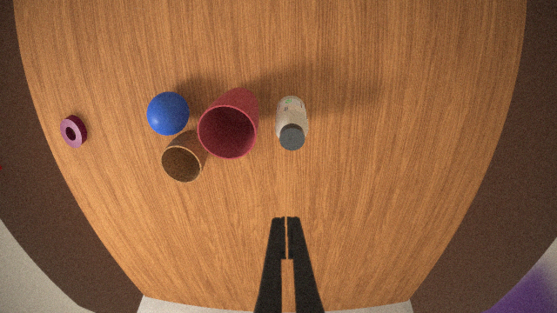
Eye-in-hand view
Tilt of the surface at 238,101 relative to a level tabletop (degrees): 88
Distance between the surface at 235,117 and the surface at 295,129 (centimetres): 13
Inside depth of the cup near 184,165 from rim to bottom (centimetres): 6
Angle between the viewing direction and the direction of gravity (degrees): 32
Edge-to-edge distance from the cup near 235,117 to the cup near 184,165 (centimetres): 4
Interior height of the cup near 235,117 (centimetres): 9
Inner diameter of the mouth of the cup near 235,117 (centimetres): 7
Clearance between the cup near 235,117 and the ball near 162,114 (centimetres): 4
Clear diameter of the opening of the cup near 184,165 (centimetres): 6
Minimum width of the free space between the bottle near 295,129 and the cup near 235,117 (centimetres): 2
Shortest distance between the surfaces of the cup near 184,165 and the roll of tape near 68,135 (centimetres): 21
